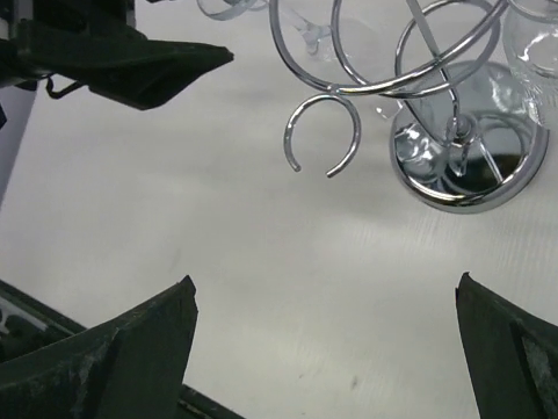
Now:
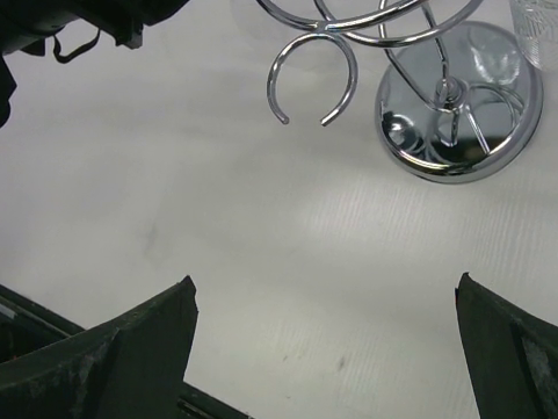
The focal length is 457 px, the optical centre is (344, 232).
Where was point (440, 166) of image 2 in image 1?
[450, 197]
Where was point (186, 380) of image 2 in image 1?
[206, 393]
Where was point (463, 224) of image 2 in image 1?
[471, 253]
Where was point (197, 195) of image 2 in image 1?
[220, 218]
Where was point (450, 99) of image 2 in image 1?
[460, 134]
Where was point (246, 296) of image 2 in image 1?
[265, 316]
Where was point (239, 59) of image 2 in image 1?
[261, 91]
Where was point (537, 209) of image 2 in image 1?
[542, 240]
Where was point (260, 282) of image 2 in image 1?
[278, 303]
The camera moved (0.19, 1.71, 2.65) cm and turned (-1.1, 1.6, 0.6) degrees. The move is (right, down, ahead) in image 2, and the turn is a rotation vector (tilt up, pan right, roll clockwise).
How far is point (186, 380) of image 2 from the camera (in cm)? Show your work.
Same point in image 1: (206, 393)
Lens distortion: small
Corrected for the turn = (206, 393) rotated by (1.1, -1.6, -0.6) degrees = (195, 386)
Shift in x = 195 - 186 = 9 px, too small to triangulate
Estimated depth ≈ 50.3 cm
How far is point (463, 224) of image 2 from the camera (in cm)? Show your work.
Same point in image 1: (471, 253)
Lens distortion: small
Corrected for the turn = (471, 253) rotated by (1.1, -1.6, -0.6) degrees = (457, 243)
Shift in y = 243 - 224 = 19 px
Pixels from centre = 243 - 232 = 11 px
Depth = (focal length · move down - pixels from centre · move ahead) / shift = (457 · 1.71 - 11 · 2.65) / 19 = (781.47 - 29.15) / 19 = 752.32 / 19 = 39.6 cm
